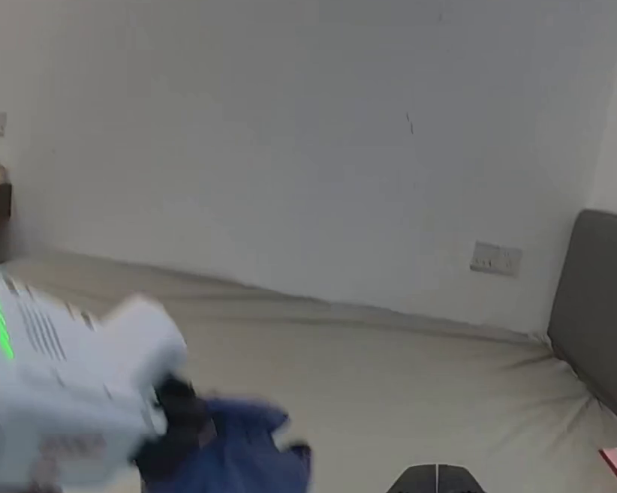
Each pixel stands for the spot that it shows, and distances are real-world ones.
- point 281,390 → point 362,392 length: 7 inches.
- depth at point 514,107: 50 inches.
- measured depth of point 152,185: 60 inches.
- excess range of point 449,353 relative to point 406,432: 16 inches.
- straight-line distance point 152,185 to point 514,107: 51 inches.
